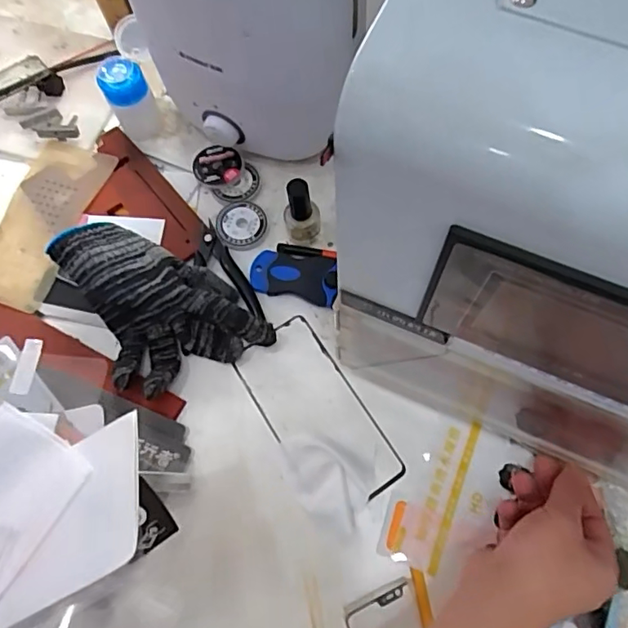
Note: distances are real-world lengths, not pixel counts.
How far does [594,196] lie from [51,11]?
69.3cm

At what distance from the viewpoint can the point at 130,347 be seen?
457 mm

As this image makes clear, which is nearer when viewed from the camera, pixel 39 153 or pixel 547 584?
pixel 547 584

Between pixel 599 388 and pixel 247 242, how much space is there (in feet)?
1.105

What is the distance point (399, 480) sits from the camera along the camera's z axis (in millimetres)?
421

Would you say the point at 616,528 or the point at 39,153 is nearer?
the point at 616,528

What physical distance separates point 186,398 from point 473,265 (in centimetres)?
32.3

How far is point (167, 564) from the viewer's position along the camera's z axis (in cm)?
41.3

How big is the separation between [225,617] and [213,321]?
8.51 inches

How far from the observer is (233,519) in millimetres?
422

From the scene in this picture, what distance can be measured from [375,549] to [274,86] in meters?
0.427

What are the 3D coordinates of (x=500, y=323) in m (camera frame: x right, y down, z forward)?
(0.080, 0.004, 0.222)

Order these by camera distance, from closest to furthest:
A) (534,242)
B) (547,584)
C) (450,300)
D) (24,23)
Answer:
(534,242) → (450,300) → (547,584) → (24,23)

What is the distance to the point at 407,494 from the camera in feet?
1.370

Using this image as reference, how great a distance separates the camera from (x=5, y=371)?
461mm

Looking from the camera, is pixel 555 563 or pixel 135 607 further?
pixel 135 607

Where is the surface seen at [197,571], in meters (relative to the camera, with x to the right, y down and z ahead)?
(-0.084, 0.187, 0.413)

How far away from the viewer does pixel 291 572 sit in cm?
40.9

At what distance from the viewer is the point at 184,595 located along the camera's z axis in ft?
1.335

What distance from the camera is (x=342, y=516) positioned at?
16.33 inches

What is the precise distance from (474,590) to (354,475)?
0.402ft

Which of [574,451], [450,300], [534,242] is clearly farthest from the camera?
[574,451]

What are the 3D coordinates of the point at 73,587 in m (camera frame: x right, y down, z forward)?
(-0.115, 0.131, 0.277)
